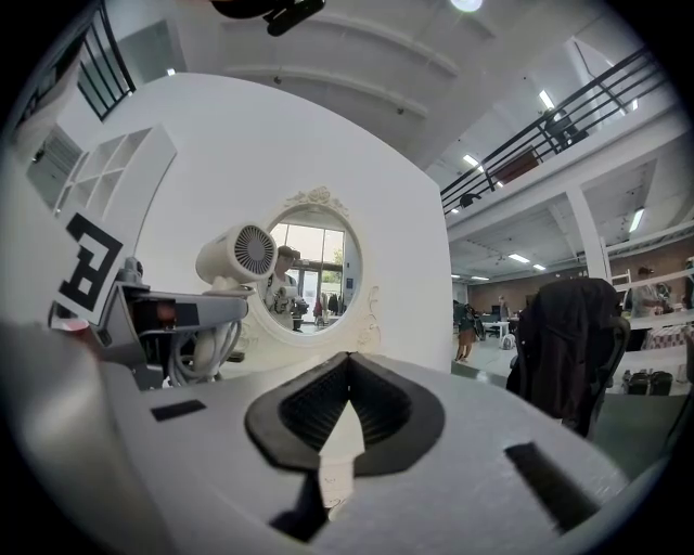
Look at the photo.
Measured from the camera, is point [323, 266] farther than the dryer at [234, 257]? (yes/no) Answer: yes
